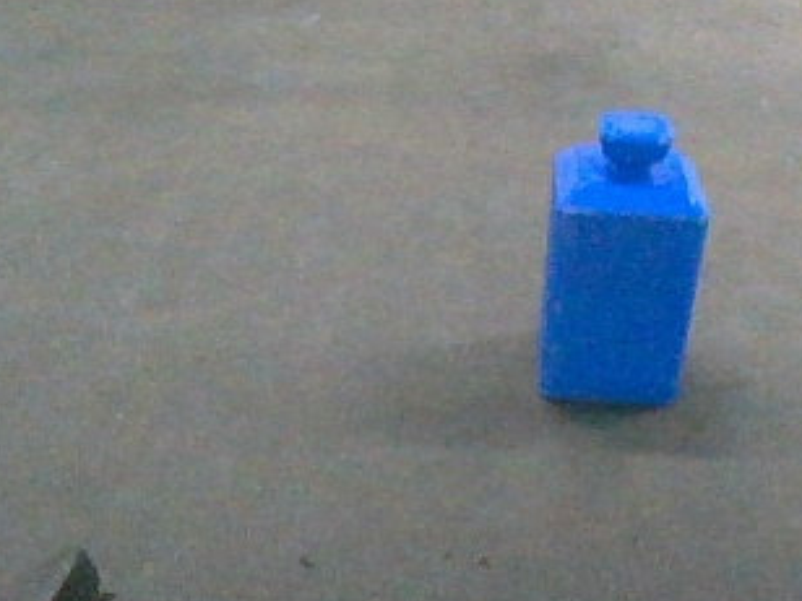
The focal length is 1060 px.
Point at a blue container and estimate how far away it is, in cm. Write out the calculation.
Position in the image: (628, 199)
Endpoints: (614, 401), (637, 114)
Span in the image = sqrt((637 - 614)**2 + (401 - 114)**2) = 288 px
Actual span ~ 9.3 cm
Depth = focal length * actual span / span in the image = 1060 * 9.3 / 288 = 34.2 cm
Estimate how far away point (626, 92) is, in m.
0.662
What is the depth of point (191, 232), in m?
0.455
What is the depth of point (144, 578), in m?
0.278
